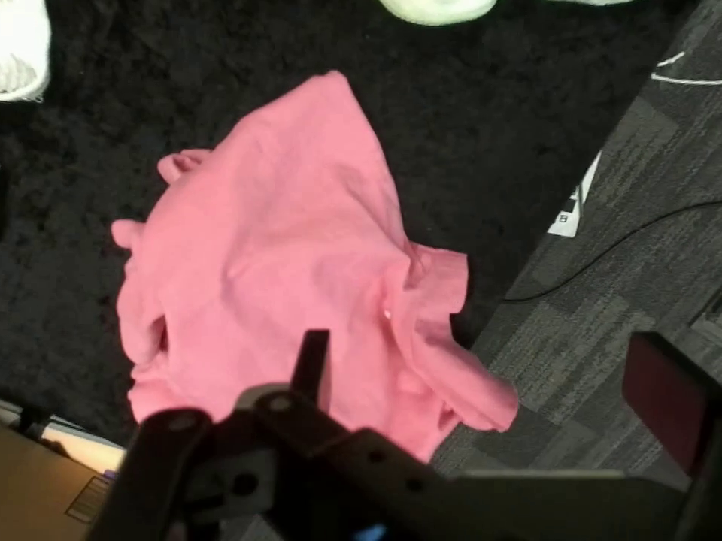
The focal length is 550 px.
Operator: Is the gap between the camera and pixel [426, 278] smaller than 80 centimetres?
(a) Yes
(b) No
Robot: a
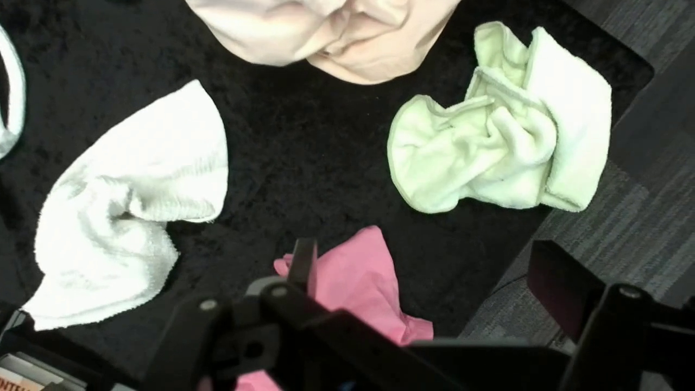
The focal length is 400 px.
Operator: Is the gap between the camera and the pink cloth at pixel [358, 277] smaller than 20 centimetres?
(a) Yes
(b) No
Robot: b
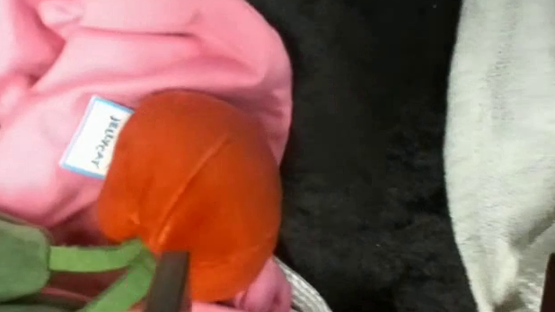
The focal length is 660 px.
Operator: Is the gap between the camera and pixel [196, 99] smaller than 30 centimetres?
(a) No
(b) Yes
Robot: b
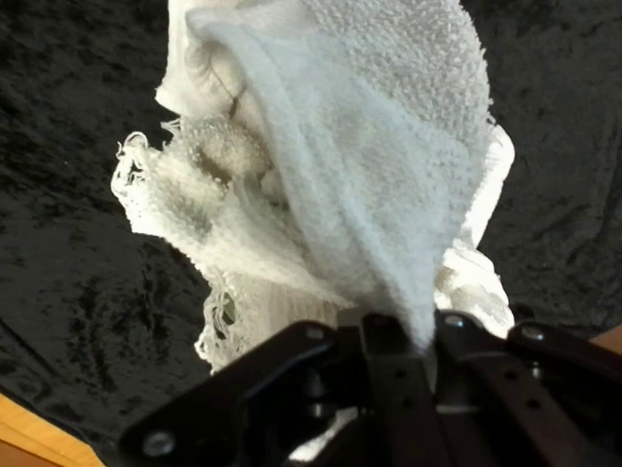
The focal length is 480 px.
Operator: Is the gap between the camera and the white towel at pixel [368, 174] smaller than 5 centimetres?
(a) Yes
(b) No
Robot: b
